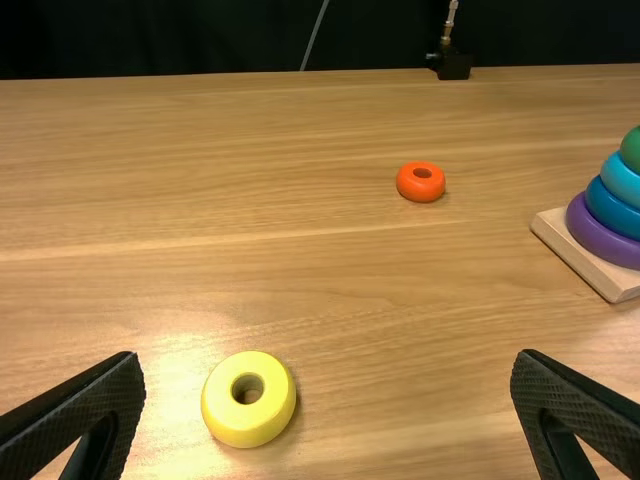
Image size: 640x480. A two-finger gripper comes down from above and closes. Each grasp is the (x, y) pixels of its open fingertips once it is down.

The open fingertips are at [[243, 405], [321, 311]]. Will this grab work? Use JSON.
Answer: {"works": false, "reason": "finger_hits_object"}

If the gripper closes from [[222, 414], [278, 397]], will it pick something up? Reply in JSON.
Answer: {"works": false, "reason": "too_narrow"}

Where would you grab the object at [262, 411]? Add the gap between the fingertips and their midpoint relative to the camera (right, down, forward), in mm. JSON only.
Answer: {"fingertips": [[183, 428], [313, 385]], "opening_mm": 69, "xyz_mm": [-38, 88, 205]}

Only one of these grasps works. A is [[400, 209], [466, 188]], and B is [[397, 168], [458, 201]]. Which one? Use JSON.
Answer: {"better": "B", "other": "slips"}

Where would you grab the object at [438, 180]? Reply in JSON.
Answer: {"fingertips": [[383, 180], [456, 195]]}

